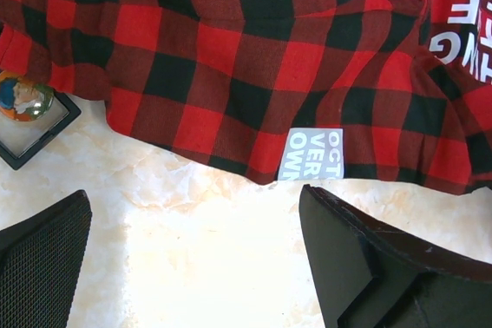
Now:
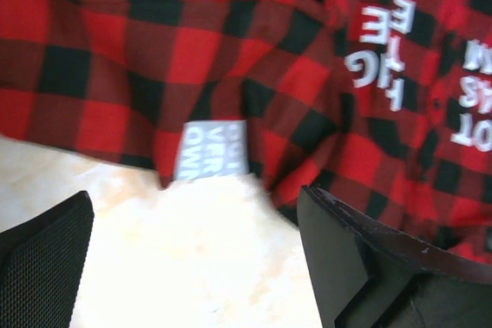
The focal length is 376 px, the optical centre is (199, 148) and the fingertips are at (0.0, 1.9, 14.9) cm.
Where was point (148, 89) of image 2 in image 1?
[253, 97]
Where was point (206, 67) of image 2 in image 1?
[311, 77]
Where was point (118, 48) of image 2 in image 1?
[228, 59]
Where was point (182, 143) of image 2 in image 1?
[287, 146]
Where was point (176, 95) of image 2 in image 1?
[281, 103]
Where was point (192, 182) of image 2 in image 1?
[292, 182]
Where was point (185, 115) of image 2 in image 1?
[289, 121]
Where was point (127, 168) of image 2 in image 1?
[214, 169]
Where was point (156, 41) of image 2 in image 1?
[265, 53]
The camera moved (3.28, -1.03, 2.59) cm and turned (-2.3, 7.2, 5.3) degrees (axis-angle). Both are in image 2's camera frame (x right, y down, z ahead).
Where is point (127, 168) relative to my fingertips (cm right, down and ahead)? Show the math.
Same point in image 1: (214, 169)
Lens distortion: small
Without the rotation = (214, 169) rotated by (2.3, -7.2, -5.3) degrees = (168, 155)
Parallax in x = 168 - 127 = 41 px
Pixels from centre = 168 - 199 = -31 px
Depth = (focal length * move right - pixels from centre * move ahead) / parallax = (376 * 3.28 - (-31) * 2.59) / 41 = (1233.28 - (-80.29)) / 41 = 1313.57 / 41 = 32.0 cm
Right of the camera = (x - centre x) * depth / focal length = (127 - 199) * 32.0 / 376 = -6.1 cm
Down from the camera = (y - centre y) * depth / focal length = (168 - 148) * 32.0 / 376 = 1.7 cm
Offset = (right, down, depth) - fingertips = (-6.1, 1.7, 32.0) - (0.0, 1.9, 14.9) = (-6.1, -0.2, 17.1) cm
Between the fingers? no
